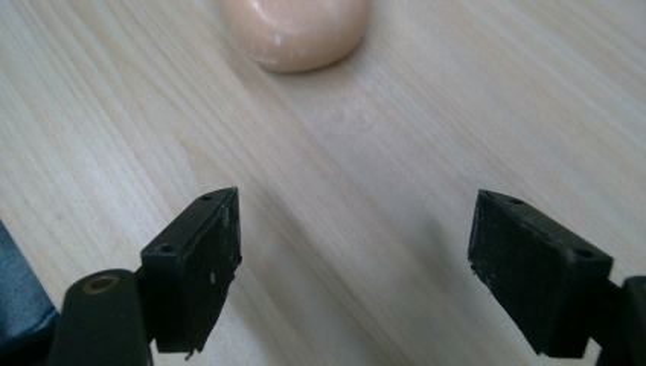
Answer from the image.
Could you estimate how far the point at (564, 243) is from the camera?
6.6 centimeters.
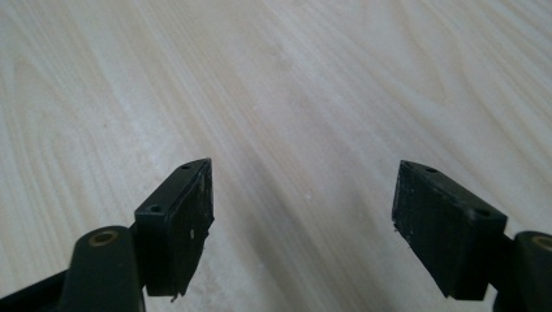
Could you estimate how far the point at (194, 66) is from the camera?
14.6 centimeters.
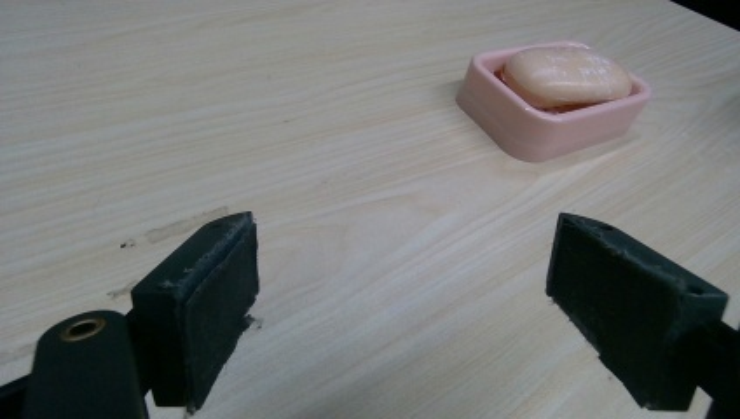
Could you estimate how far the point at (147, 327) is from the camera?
6.4 centimeters.
